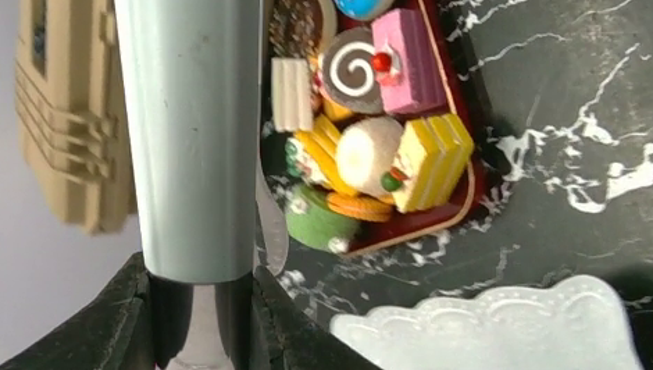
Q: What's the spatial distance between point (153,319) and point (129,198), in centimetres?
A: 44 centimetres or so.
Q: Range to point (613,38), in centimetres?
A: Looks like 35 centimetres.
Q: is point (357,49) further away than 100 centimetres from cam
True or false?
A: false
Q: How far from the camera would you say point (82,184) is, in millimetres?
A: 508 millimetres or so.
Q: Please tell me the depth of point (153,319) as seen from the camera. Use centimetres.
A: Point (153,319) sits about 11 centimetres away.
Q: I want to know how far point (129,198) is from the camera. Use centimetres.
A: It's 53 centimetres away.
